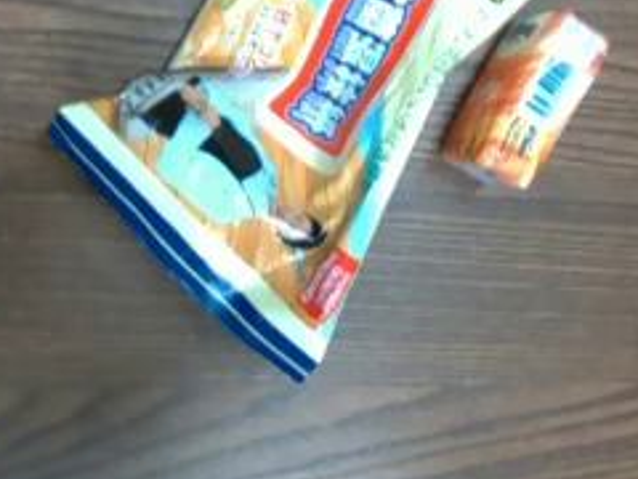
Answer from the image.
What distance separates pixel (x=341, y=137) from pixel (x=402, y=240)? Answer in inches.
2.8 in
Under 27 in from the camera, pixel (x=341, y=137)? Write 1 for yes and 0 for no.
1
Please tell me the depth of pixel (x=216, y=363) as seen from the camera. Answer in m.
0.388 m
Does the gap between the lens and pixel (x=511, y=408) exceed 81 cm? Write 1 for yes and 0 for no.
0
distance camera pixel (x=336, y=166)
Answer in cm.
34.4 cm
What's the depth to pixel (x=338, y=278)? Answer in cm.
33.5 cm
